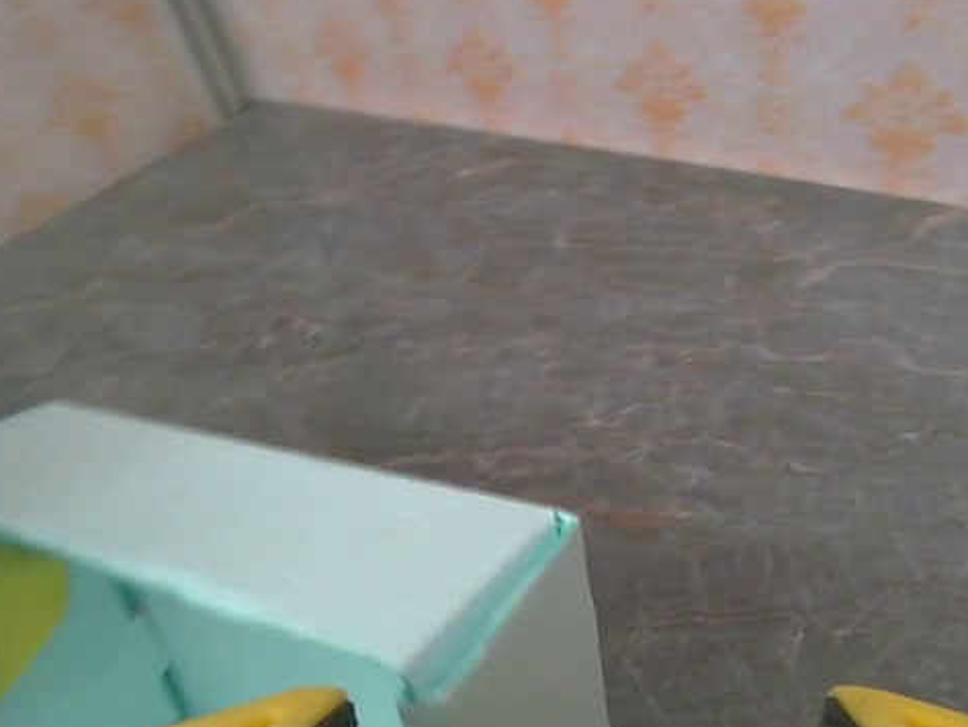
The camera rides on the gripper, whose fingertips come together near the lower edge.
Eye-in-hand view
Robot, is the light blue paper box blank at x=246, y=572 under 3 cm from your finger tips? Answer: no
